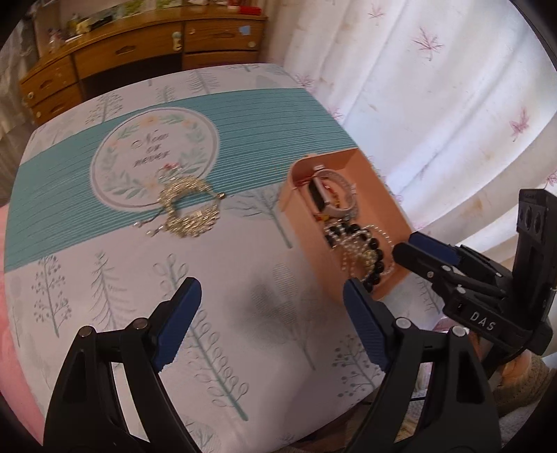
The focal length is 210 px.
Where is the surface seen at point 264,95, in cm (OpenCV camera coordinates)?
(-1.7, -24.1, 36.8)

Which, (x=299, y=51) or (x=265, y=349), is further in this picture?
(x=299, y=51)

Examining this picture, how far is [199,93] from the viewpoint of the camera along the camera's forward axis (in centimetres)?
33.6

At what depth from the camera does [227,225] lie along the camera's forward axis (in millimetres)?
234

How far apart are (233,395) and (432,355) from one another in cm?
18.5

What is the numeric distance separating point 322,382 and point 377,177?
0.259 meters

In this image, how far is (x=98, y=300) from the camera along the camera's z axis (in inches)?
6.32

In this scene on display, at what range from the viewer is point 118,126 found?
26.6cm

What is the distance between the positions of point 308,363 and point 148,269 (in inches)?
7.59

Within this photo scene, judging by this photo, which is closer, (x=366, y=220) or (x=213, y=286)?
(x=213, y=286)

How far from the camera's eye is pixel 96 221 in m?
0.197

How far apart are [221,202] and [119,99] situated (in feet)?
1.099

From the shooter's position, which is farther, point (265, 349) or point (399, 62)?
point (399, 62)

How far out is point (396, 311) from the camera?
22.7cm

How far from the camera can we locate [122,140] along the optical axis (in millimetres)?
256

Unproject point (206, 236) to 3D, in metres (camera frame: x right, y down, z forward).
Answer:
(-0.072, 0.019, 0.223)

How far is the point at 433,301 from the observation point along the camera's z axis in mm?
243

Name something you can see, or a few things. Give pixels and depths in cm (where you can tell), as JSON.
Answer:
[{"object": "gold necklace", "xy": [188, 209]}, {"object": "pink tray", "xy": [382, 223], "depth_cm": 27.4}]
